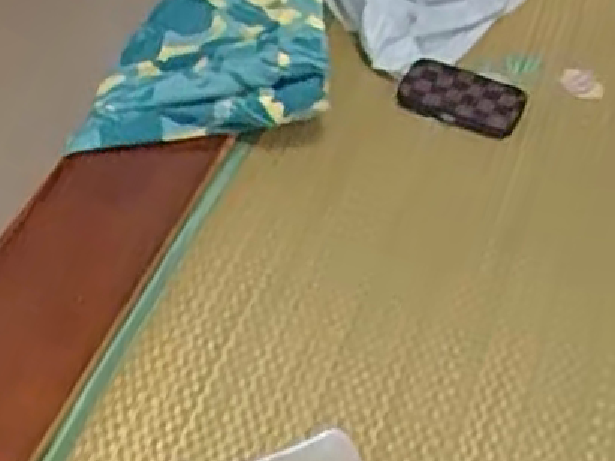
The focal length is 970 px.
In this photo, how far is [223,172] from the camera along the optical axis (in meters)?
0.736

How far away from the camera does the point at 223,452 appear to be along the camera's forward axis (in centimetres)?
60.0

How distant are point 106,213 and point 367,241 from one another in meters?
0.194

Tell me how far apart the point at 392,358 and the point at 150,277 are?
18.1 centimetres

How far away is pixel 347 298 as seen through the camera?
2.275 ft

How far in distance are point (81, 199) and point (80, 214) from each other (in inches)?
0.55

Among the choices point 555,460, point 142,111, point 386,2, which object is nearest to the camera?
point 555,460

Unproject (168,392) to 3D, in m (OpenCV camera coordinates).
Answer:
(-0.091, 0.106, 0.626)

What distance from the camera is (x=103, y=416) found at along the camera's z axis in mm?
607

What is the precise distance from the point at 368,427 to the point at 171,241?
202 millimetres

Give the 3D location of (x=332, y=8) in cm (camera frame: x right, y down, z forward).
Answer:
(2.3, -20.2, 88.6)

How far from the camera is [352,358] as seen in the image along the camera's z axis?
65.6 cm

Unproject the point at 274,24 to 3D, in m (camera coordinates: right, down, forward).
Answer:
(-0.028, -0.172, 0.811)

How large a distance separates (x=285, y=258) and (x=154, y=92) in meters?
0.177

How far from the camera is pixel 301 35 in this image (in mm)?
804

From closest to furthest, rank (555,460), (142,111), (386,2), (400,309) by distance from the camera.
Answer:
1. (555,460)
2. (400,309)
3. (142,111)
4. (386,2)

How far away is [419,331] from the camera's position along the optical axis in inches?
26.54

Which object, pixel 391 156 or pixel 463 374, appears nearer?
pixel 463 374

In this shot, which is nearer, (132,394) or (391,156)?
(132,394)

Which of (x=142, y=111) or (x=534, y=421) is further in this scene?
(x=142, y=111)

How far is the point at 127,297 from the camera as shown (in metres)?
0.675

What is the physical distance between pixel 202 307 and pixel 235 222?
77 mm

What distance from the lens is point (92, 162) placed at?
2.415 ft
